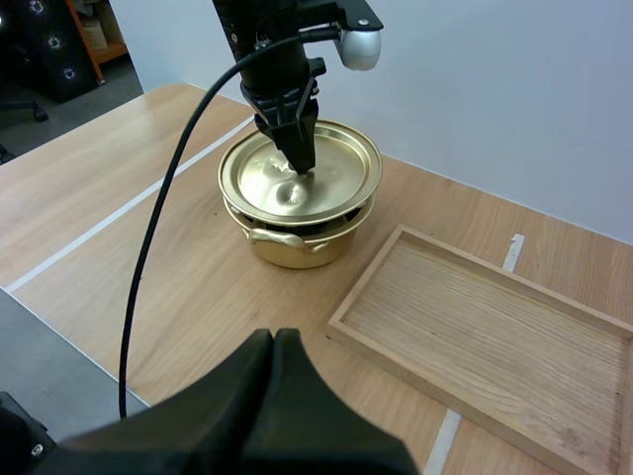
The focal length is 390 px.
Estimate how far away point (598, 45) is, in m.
0.36
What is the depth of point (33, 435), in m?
0.32
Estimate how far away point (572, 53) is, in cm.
37.9
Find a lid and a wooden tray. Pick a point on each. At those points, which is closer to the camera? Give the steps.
Lid: at (260, 185), depth ≈ 39.1 cm
Wooden tray: at (530, 363), depth ≈ 35.3 cm
Comparison: 35.3 < 39.1
Answer: wooden tray
